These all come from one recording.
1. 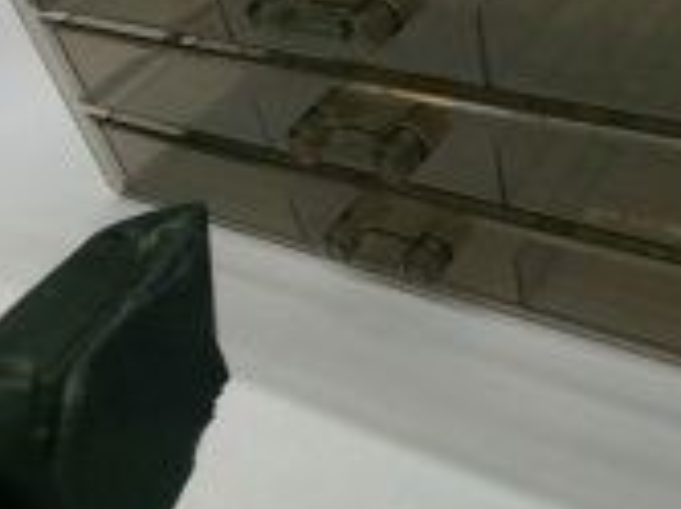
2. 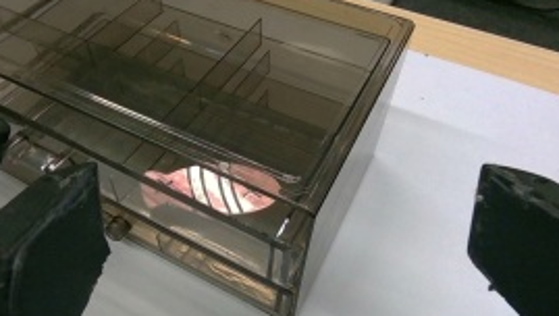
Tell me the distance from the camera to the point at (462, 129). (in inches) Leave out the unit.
13.1
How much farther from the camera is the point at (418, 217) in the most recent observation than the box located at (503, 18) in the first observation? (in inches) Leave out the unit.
4.4
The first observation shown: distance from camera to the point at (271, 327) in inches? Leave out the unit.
9.9
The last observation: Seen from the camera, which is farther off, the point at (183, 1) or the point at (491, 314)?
point at (183, 1)
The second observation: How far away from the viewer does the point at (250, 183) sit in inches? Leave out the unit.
6.3
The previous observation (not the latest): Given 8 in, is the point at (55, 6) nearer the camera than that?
no
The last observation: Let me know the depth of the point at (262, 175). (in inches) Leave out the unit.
6.4
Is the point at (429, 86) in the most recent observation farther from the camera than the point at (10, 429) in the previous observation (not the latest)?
yes
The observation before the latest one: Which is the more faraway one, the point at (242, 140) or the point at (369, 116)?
point at (242, 140)
